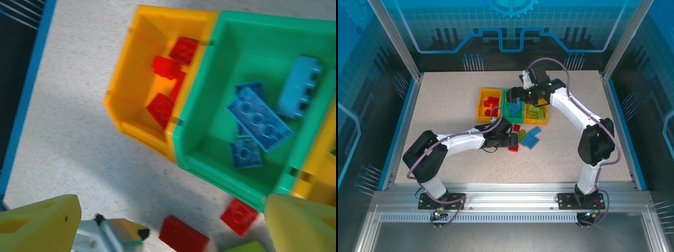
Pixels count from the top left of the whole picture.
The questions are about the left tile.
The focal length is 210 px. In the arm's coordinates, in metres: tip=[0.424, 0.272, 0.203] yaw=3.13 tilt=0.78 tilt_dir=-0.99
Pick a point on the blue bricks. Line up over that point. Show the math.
Blue bricks: pixel (258, 118)
Spot straight below the gripper: (238, 178)
Offset right in the image: about 0.025 m
Offset up in the image: about 0.062 m
Image right, in the arm's axes = (cos(yaw), sin(yaw)) = (cos(3.13), sin(3.13)) = (-1.000, 0.012)
Image up, in the arm's axes = (-sin(yaw), cos(yaw)) = (-0.012, -1.000)
Move = offset right * image right + offset up * image up = 0.025 * (-1.000, 0.012) + 0.062 * (-0.012, -1.000) = (-0.026, -0.062) m
Goal = tip + move = (0.424, 0.272) + (-0.026, -0.062) = (0.398, 0.210) m
Length of the move = sqrt((-0.026)^2 + (-0.062)^2) = 0.067 m
Already lined up (within 0.02 m)? 0.067 >= 0.02, so no
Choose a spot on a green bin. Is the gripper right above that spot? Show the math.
Green bin: pixel (246, 31)
Spot straight below the gripper: (238, 178)
Offset right in the image: about 0.024 m
Offset up in the image: about 0.149 m
Image right, in the arm's axes = (cos(yaw), sin(yaw)) = (cos(3.13), sin(3.13)) = (-1.000, 0.012)
Image up, in the arm's axes = (-sin(yaw), cos(yaw)) = (-0.012, -1.000)
Move = offset right * image right + offset up * image up = 0.024 * (-1.000, 0.012) + 0.149 * (-0.012, -1.000) = (-0.026, -0.149) m
Goal = tip + move = (0.424, 0.272) + (-0.026, -0.149) = (0.398, 0.123) m
Length of the move = sqrt((-0.026)^2 + (-0.149)^2) = 0.151 m
Lined up (within 0.02 m)? 0.151 >= 0.02, so no
